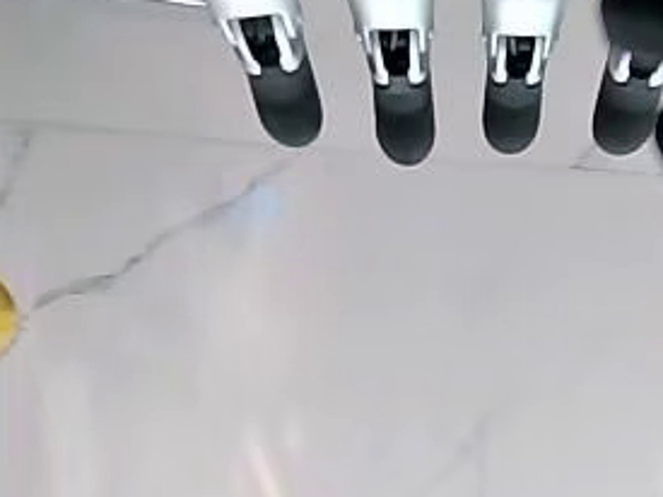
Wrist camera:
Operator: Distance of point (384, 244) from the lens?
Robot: 87.5 cm.
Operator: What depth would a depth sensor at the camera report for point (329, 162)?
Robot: 84.9 cm.
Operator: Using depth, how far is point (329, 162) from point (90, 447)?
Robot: 38.9 cm.
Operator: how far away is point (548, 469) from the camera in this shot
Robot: 96.3 cm.
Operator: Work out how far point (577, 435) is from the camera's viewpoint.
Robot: 96.3 cm.
